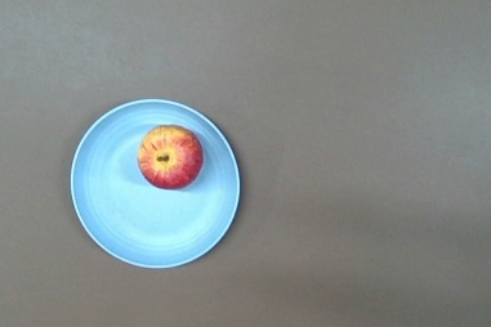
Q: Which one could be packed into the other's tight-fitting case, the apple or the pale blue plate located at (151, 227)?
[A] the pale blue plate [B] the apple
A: B
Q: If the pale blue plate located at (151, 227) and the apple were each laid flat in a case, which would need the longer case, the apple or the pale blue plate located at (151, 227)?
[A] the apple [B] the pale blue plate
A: B
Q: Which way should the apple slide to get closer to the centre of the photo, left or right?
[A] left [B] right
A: B
